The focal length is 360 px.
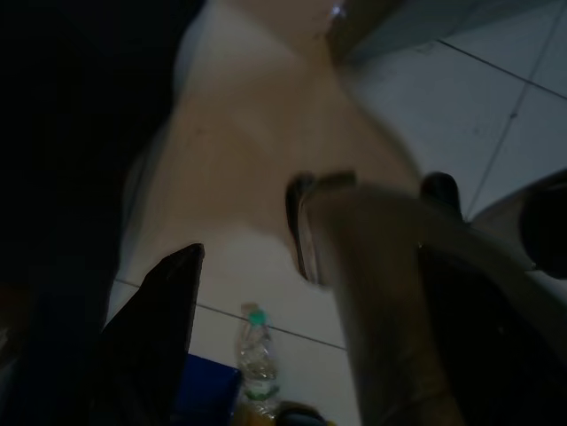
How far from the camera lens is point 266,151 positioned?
591 mm

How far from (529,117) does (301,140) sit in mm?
392

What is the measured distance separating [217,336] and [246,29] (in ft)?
1.70

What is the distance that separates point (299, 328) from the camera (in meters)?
0.64

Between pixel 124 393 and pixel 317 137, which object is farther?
pixel 317 137

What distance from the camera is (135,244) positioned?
1.956 ft

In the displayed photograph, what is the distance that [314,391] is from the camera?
2.172 ft

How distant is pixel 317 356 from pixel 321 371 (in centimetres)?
3.1

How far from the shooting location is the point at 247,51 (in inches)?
21.98

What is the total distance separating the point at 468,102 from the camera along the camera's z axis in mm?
596

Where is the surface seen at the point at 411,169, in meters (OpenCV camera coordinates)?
(0.217, -0.078, 0.611)

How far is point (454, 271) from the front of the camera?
9.2 cm

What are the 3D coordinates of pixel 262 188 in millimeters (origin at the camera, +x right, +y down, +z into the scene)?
(-38, -44, 601)

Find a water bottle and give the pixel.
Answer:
(256,356)

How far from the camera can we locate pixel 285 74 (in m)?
0.57

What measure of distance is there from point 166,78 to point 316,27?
252 mm
